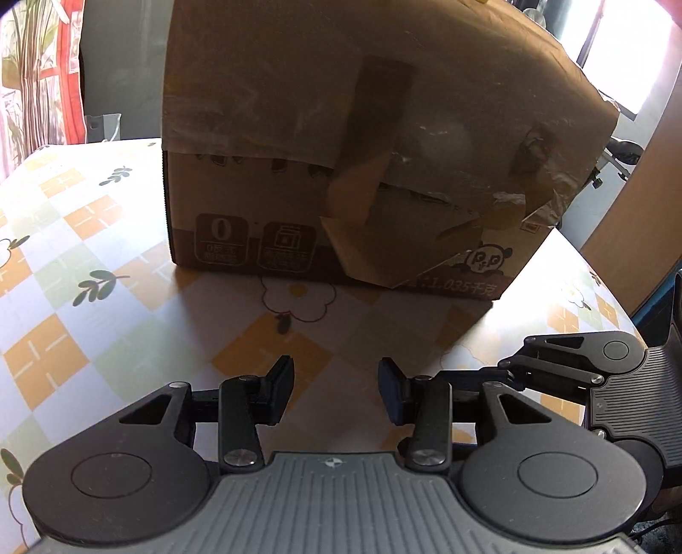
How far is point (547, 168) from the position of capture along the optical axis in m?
0.173

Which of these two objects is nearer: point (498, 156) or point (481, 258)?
point (498, 156)

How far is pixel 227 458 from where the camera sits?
0.189ft

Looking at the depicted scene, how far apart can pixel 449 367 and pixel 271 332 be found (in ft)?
0.425

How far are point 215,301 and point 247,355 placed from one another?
4.7 centimetres

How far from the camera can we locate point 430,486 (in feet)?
0.158

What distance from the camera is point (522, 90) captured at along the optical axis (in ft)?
0.427

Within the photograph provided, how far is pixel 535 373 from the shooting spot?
0.507ft

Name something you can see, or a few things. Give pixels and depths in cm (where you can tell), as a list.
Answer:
- big taped cardboard box (362, 149): 15.9 cm
- red patterned curtain (39, 64)
- flowered tablecloth (85, 256): 19.9 cm

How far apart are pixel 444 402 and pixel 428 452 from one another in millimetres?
30

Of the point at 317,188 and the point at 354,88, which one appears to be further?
the point at 317,188

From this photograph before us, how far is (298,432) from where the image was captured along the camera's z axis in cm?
16.2

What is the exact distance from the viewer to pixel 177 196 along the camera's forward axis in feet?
0.567

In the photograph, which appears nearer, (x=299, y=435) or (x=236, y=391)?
(x=236, y=391)

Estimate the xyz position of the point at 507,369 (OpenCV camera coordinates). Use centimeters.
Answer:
(10.6, 4.9, 17.1)

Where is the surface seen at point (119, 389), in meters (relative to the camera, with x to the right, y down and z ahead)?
(-0.123, 0.057, 0.146)

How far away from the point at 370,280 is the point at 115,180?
302 mm

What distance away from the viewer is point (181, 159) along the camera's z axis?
0.156 metres
